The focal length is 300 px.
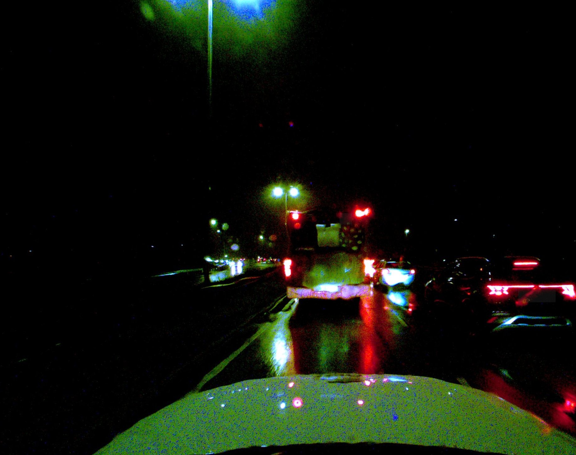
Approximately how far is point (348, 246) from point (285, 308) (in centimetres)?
284

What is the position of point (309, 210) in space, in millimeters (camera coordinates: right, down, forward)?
(639, -501, 9050)

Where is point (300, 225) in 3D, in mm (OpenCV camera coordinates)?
(372, -66, 9006)

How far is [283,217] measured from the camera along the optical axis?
917cm

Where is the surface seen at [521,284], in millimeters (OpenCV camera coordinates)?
(3903, 913, 4549)

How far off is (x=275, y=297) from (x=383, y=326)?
5.89 meters

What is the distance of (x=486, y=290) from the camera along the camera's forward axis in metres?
4.78

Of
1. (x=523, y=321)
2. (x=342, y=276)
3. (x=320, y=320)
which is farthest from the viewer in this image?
(x=342, y=276)

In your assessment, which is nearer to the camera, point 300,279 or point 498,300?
point 498,300

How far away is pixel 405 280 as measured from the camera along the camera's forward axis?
14.4 m

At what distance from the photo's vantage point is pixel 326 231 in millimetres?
8845

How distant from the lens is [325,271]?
8740 millimetres

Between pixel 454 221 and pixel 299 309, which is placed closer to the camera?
pixel 299 309

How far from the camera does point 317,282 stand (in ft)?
28.6

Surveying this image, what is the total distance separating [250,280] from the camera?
14.5m

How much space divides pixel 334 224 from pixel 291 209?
1.35 m

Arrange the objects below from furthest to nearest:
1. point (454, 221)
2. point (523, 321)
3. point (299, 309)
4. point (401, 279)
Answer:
1. point (454, 221)
2. point (401, 279)
3. point (299, 309)
4. point (523, 321)

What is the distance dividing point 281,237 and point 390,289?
8183 millimetres

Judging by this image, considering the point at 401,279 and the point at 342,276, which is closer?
the point at 342,276

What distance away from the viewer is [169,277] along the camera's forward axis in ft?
105

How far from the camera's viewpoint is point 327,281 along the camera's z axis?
28.5 ft

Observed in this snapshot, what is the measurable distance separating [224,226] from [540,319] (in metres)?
71.8

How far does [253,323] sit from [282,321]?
2.31 feet
